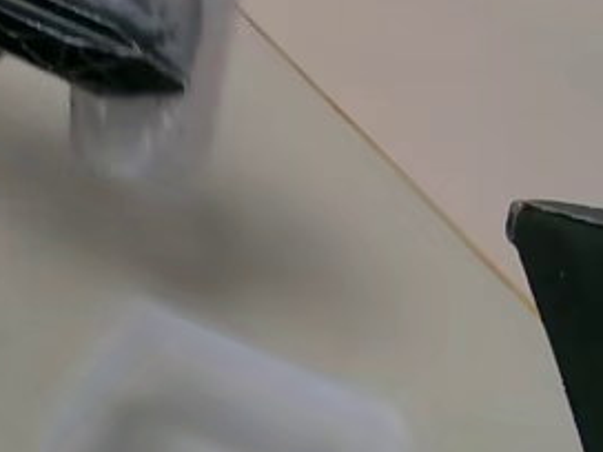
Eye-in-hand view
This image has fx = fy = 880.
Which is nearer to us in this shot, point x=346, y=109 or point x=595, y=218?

point x=595, y=218

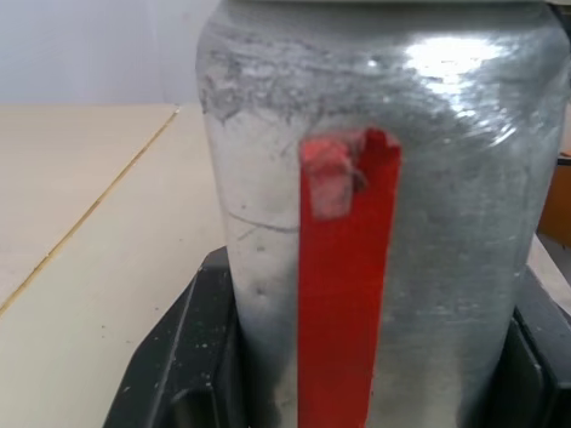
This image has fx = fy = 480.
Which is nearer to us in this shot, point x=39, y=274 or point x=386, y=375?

point x=386, y=375

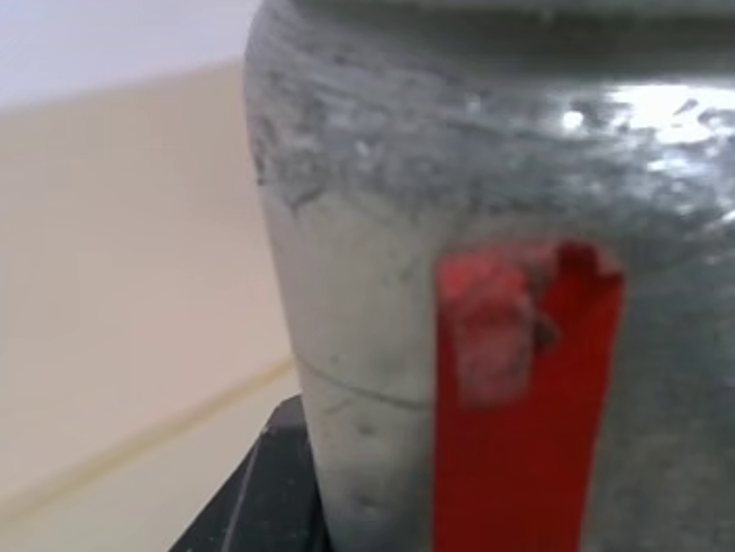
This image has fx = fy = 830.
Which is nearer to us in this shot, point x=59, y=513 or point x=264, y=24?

point x=264, y=24

